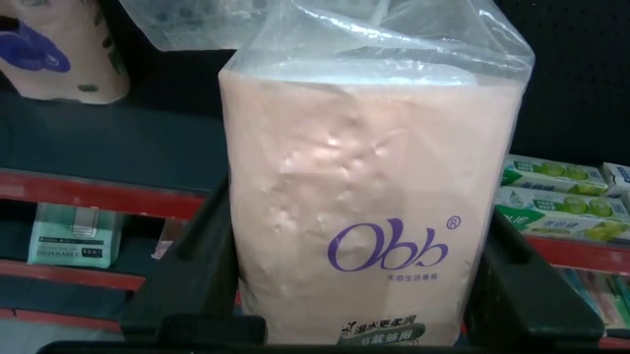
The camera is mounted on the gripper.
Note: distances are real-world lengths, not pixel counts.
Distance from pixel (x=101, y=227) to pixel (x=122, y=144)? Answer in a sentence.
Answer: That's roughly 0.434 m.
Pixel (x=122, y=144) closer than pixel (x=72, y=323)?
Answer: yep
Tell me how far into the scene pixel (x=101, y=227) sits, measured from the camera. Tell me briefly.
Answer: Maybe 0.772 m.
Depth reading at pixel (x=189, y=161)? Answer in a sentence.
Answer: It's roughly 0.445 m from the lens.
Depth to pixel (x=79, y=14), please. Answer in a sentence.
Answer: The depth is 0.405 m.
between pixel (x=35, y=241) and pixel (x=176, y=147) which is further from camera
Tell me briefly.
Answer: Farther: pixel (x=35, y=241)
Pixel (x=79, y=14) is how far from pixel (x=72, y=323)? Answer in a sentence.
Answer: The distance is about 1.065 m.
